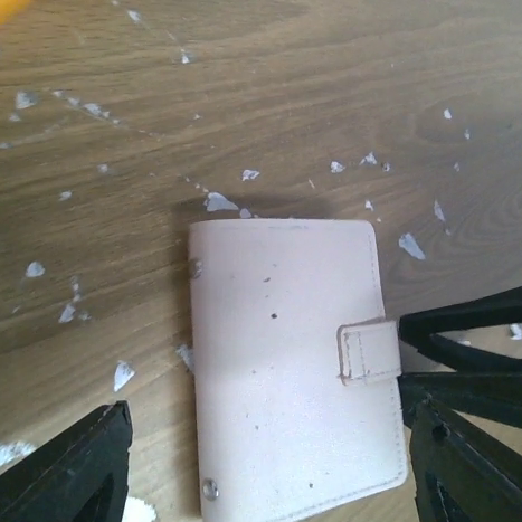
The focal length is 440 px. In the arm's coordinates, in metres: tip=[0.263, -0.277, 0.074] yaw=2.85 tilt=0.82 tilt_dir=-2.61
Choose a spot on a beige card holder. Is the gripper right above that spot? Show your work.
Beige card holder: at (296, 358)
Where the gripper would land: (157, 394)
Gap right in the image ≈ 0.041 m
Gap up in the image ≈ 0.011 m
Image right, in the arm's axes = (cos(yaw), sin(yaw)) = (cos(2.85), sin(2.85)) = (-0.958, 0.287)
Image up, in the arm's axes = (-sin(yaw), cos(yaw)) = (-0.287, -0.958)
Move = gap right × image right + gap up × image up = 0.041 × (-0.958, 0.287) + 0.011 × (-0.287, -0.958) = (-0.042, 0.001) m
Goal = tip + move = (0.263, -0.277) + (-0.042, 0.001) = (0.221, -0.276) m
Length of the move = √((-0.042)² + 0.001²) = 0.042 m
Lined up (within 0.02 m)? 0.042 ≥ 0.02, so no
